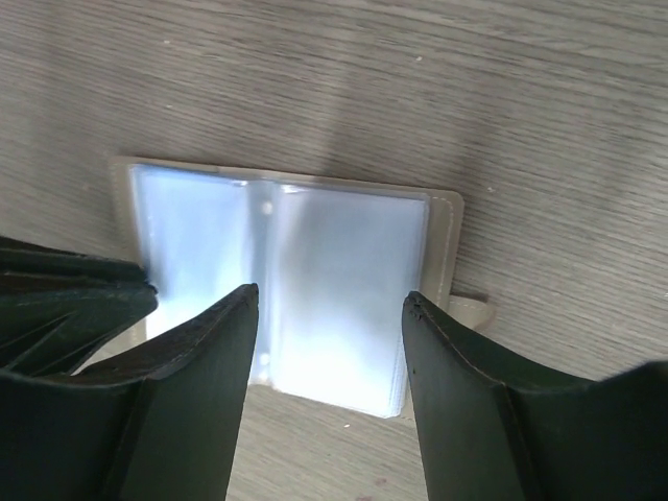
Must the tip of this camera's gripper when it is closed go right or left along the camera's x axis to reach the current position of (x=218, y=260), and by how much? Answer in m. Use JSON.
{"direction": "left", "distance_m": 0.049}

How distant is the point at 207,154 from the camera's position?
179mm

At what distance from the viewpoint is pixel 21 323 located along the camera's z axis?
5.74 inches

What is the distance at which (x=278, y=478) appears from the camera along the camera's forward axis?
0.22 meters

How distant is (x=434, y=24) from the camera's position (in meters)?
0.14

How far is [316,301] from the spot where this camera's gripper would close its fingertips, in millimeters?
26

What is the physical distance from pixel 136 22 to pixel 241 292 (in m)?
0.13

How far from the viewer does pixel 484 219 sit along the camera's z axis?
151 millimetres

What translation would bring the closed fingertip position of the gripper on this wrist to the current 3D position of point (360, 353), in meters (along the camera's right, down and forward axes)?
(0.013, 0.026, 0.026)

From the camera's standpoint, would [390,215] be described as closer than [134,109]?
Yes

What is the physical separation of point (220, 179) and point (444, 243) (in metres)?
0.10

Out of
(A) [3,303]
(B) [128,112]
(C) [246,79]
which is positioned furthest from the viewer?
(B) [128,112]

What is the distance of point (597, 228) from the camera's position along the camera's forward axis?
14.1 centimetres

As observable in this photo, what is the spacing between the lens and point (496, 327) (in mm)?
160

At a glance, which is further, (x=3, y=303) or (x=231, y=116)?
(x=231, y=116)

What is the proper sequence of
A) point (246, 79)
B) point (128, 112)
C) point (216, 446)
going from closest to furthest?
point (216, 446)
point (246, 79)
point (128, 112)

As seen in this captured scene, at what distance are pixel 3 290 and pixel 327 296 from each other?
11.3 cm

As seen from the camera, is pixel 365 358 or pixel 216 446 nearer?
pixel 216 446

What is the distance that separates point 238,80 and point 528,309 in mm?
146

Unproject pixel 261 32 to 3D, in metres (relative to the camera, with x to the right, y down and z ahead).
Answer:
(-0.029, -0.085, 0.158)

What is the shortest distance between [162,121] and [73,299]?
0.08 m

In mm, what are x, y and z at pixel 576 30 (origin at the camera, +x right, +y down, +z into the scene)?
(76, -70, 128)

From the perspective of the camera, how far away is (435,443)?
10.0 cm

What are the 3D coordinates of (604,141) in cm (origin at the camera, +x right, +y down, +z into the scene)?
(8.9, -3.6, 13.4)

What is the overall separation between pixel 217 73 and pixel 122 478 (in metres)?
0.15

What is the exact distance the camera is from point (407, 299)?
14.1cm

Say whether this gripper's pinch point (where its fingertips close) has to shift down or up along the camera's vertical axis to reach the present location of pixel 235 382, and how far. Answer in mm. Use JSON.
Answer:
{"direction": "down", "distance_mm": 20}
